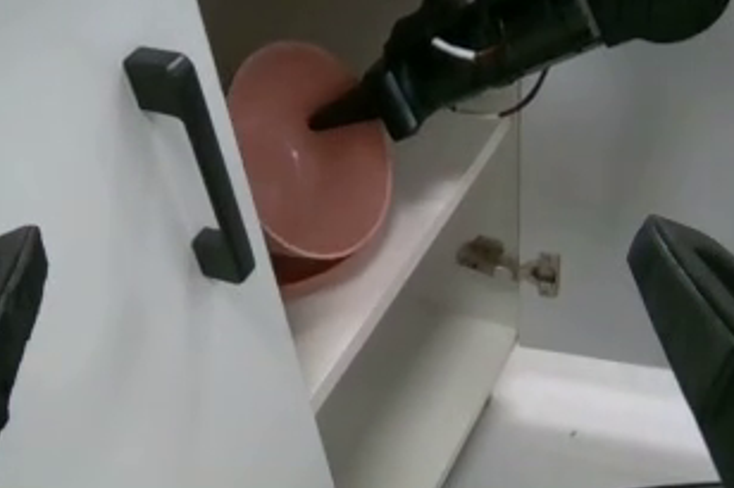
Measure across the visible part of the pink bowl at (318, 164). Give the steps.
True size ≈ 15.1 cm
Edges: (284, 40), (344, 256)
Size in the image = √((344 - 284)² + (256 - 40)²) = 224 px
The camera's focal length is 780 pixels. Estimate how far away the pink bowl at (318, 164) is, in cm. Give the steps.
Depth = focal length × true size / size in the image = 780 × 15.1 / 224 = 52.6 cm
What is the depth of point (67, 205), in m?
0.24
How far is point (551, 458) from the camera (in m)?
0.86
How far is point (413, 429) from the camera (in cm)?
77.6
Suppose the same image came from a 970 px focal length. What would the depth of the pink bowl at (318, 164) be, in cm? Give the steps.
Depth = focal length × true size / size in the image = 970 × 15.1 / 224 = 65.4 cm
